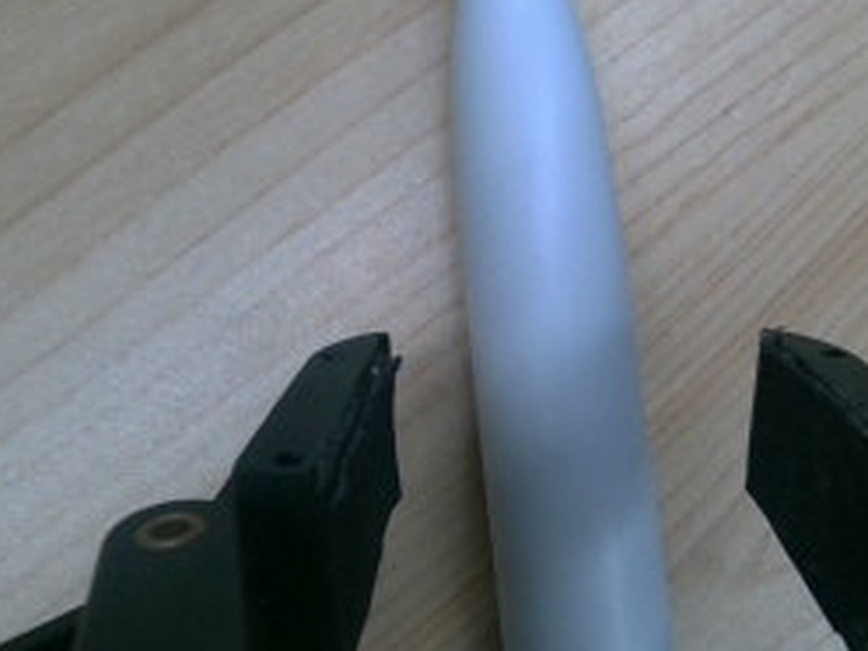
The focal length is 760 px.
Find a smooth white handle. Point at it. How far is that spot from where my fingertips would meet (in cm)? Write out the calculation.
Where the fingertips would meet: at (562, 397), depth ≈ 11.4 cm
Smooth white handle: at (565, 460), depth ≈ 11.2 cm
Forward = object depth - fingertip depth = 11.2 - 11.4 = -0.2 cm
Right of the fingertips ≈ 0.0 cm
Down from the fingertips ≈ 0.9 cm
Straight-line distance = √(forward² + right² + down²) = √((-0.2)² + 0.0² + 0.9²) = 0.9 cm
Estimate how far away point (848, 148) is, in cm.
13.8
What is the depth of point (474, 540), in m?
0.126
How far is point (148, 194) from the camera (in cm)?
12.3
